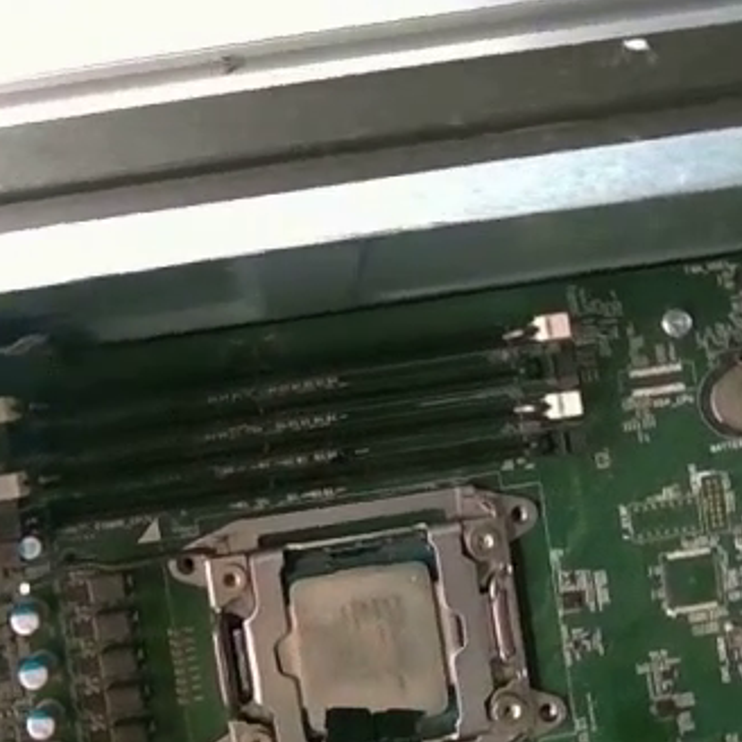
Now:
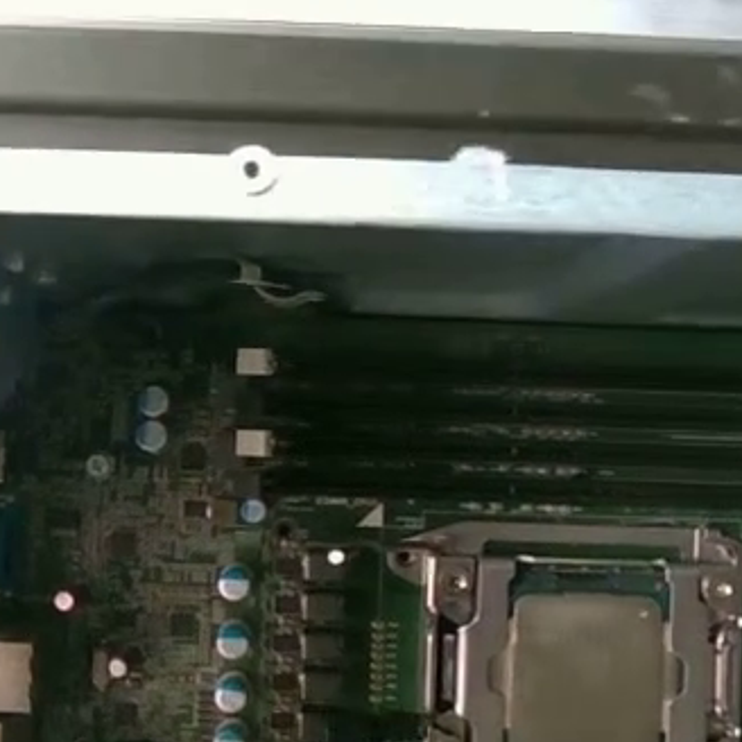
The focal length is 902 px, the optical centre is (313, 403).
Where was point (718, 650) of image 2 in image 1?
[492, 598]
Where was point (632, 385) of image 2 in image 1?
[370, 364]
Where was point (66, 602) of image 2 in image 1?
out of view
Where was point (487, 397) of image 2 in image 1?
[235, 400]
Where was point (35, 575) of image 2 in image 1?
out of view
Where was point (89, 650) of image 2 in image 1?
out of view
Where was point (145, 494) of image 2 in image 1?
out of view
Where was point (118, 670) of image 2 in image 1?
out of view
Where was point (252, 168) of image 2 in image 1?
out of view
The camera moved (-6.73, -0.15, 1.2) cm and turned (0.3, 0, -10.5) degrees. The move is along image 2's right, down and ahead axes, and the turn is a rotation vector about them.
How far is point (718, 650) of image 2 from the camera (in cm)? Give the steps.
Same point in image 1: (492, 598)
Lens distortion: small
Without the rotation = (492, 598) rotated by (-0.3, 0, 10.5) degrees = (453, 632)
Parallax in x = 453 - 718 = -265 px
Pixels from centre = 453 - 313 = 140 px
Depth = (focal length * move right - pixels from centre * move ahead) / parallax = (902 * (-6.73) - 140 * 1.2) / (-265) = (-6070.46 - 168) / (-265) = -6238.46 / (-265) = 23.5 cm
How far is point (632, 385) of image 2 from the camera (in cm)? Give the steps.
Same point in image 1: (370, 364)
Lens distortion: small
Without the rotation = (370, 364) rotated by (-0.3, 0, 10.5) degrees = (376, 380)
Parallax in x = 376 - 632 = -256 px
Pixels from centre = 376 - 313 = 63 px
Depth = (focal length * move right - pixels from centre * move ahead) / parallax = (902 * (-6.73) - 63 * 1.2) / (-256) = (-6070.46 - 75.6) / (-256) = -6146.06 / (-256) = 24.0 cm
